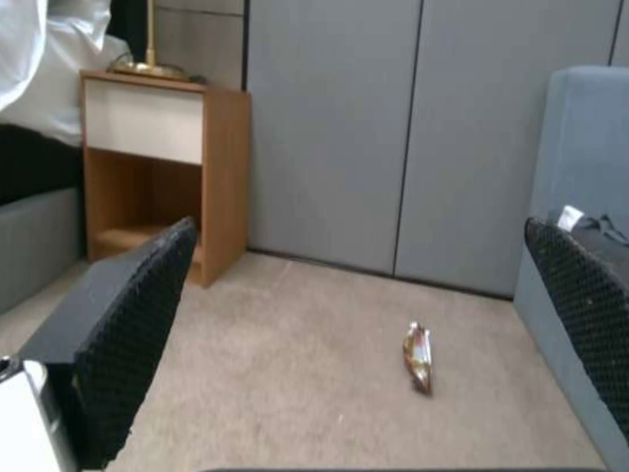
By my estimate, the brown wrapper near column 418, row 346 is 0.90 m from the camera.
Pixel column 411, row 252 is at a depth of 1.34 m.
The actual distance between pixel column 391, row 368 and pixel column 212, row 48 is close to 1.02 m.
In the depth comparison of pixel column 519, row 205 and pixel column 391, row 368, the closer one is pixel column 391, row 368.
distance from pixel column 411, row 252 to the brown wrapper near column 418, row 346 is roughly 0.48 m
The z-distance from the camera to pixel column 212, row 48 is 1.33 m.
